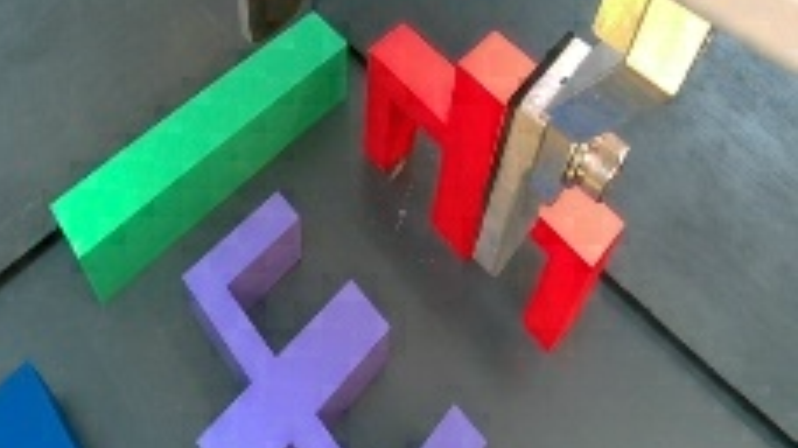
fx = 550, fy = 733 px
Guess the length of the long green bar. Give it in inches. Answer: 7.7 inches
